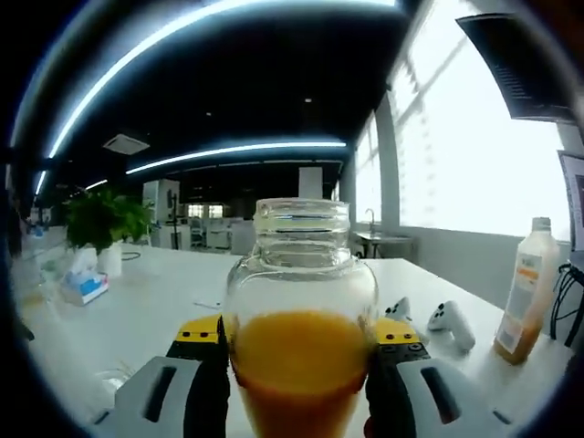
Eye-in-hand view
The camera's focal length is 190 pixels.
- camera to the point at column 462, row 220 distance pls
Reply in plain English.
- The range from the camera to the point at column 462, row 220 is 0.906m.
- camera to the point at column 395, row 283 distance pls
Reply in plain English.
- The range from the camera to the point at column 395, row 283 is 0.550m.
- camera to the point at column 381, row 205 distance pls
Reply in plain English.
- The range from the camera to the point at column 381, row 205 is 2.463m.
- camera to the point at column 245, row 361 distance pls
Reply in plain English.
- The range from the camera to the point at column 245, row 361 is 0.061m.
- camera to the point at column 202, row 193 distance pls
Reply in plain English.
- The range from the camera to the point at column 202, row 193 is 4.596m.
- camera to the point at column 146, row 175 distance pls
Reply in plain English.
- The range from the camera to the point at column 146, row 175 is 4.121m.
